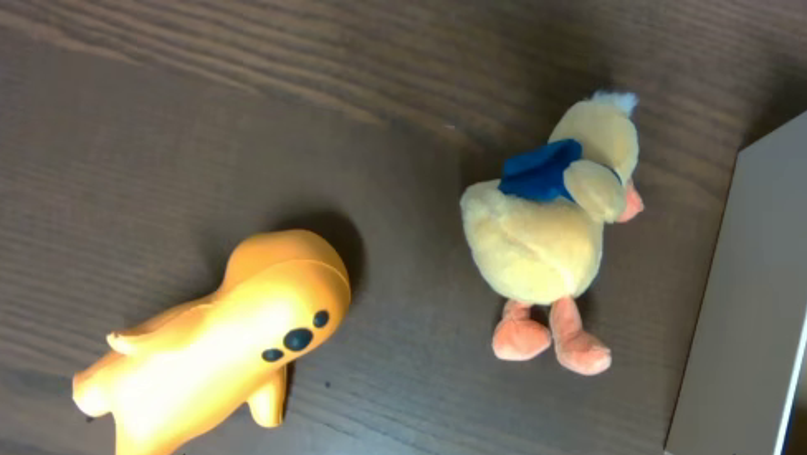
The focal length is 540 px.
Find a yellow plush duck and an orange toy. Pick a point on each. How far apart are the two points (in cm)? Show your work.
Yellow plush duck: at (538, 214), depth ≈ 25.6 cm
Orange toy: at (192, 364), depth ≈ 24.5 cm
Gap in the image plane ≈ 17.4 cm
Depth gap = 25.6 - 24.5 = 1.1 cm
Distance = √(gap in the image plane² + depth gap²) = √(17.4² + 1.1²) = 17.4 cm
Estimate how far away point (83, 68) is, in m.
0.32
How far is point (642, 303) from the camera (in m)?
0.32
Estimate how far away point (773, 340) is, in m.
0.23
